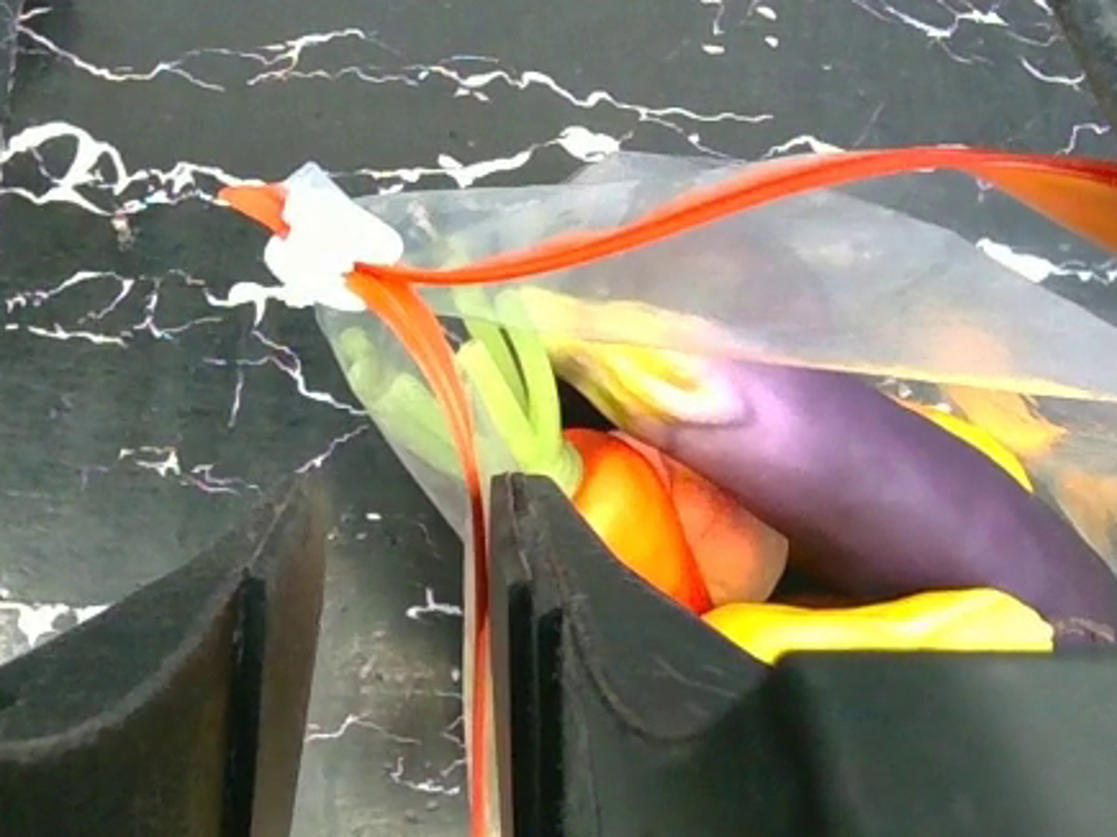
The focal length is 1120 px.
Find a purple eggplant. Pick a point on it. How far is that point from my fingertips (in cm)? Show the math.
Where the fingertips would meet: at (404, 494), depth ≈ 14.9 cm
Purple eggplant: at (907, 519), depth ≈ 23.6 cm
Ahead = object depth − fingertip depth = 23.6 − 14.9 = 8.7 cm
Right of the fingertips ≈ 10.2 cm
Down from the fingertips ≈ 1.6 cm
Straight-line distance = √(ahead² + right² + down²) = √(8.7² + 10.2² + 1.6²) = 13.5 cm
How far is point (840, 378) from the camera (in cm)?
23.9
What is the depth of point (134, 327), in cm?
32.3
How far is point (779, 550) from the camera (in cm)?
24.3
